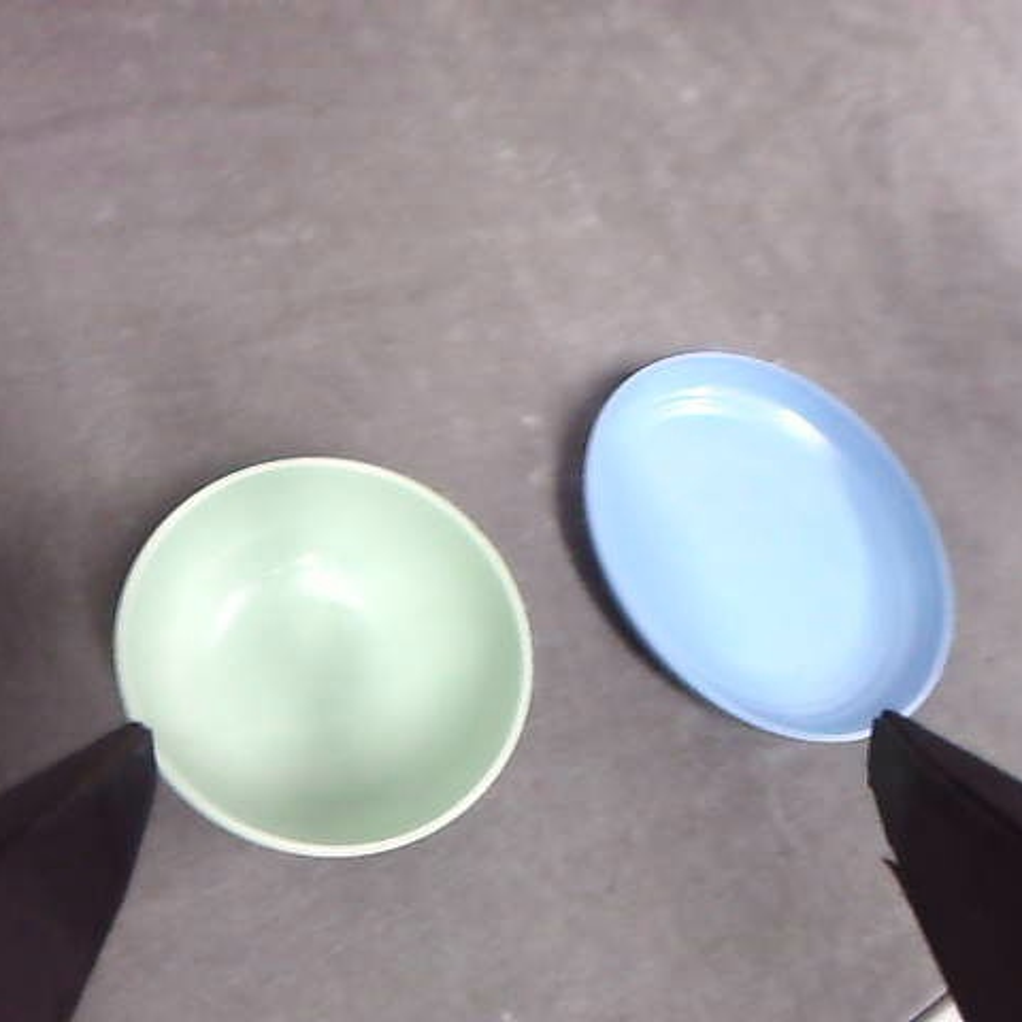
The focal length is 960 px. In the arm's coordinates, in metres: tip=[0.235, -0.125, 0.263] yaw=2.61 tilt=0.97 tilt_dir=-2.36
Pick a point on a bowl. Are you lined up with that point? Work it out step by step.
Bowl: at (326, 648)
Going straight down, the gripper lands at: (265, 985)
Gap right in the picture ≈ 0.007 m
Gap up in the picture ≈ 0.117 m
Picture right, in the arm's axes = (cos(yaw), sin(yaw)) = (cos(2.61), sin(2.61)) = (-0.862, 0.507)
Picture up, in the arm's axes = (-sin(yaw), cos(yaw)) = (-0.507, -0.862)
Move = gap right × picture right + gap up × picture up = 0.007 × (-0.862, 0.507) + 0.117 × (-0.507, -0.862) = (-0.065, -0.097) m
New position = tip + move = (0.235, -0.125) + (-0.065, -0.097) = (0.170, -0.222) m
Length of the move = √((-0.065)² + (-0.097)²) = 0.117 m
Lined up (within 0.02 m)? 0.117 ≥ 0.02, so no
